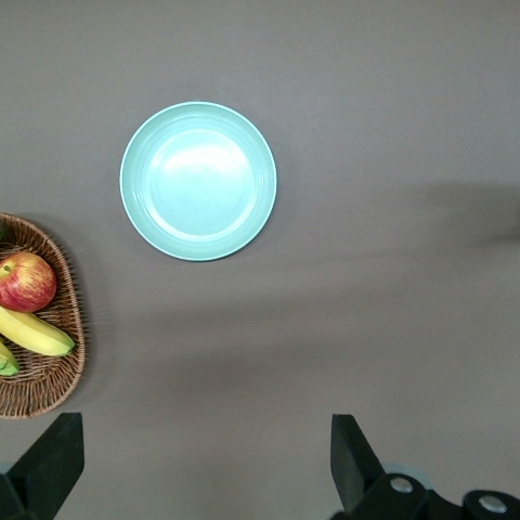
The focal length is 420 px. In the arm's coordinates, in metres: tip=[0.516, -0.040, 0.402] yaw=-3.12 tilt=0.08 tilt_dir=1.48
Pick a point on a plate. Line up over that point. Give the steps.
Plate: at (199, 181)
Where the gripper would land: (230, 261)
Error right in the picture ≈ -0.037 m
Error up in the picture ≈ 0.107 m
Picture right, in the arm's axes = (cos(yaw), sin(yaw)) = (cos(-3.12), sin(-3.12)) = (-1.000, -0.022)
Picture up, in the arm's axes = (-sin(yaw), cos(yaw)) = (0.022, -1.000)
Move = error right × picture right + error up × picture up = -0.037 × (-1.000, -0.022) + 0.107 × (0.022, -1.000) = (0.039, -0.106) m
Target = tip + move = (0.516, -0.040) + (0.039, -0.106) = (0.555, -0.146) m
Length of the move = √(0.039² + (-0.106)²) = 0.113 m
Already lined up (within 0.02 m)? 0.113 ≥ 0.02, so no
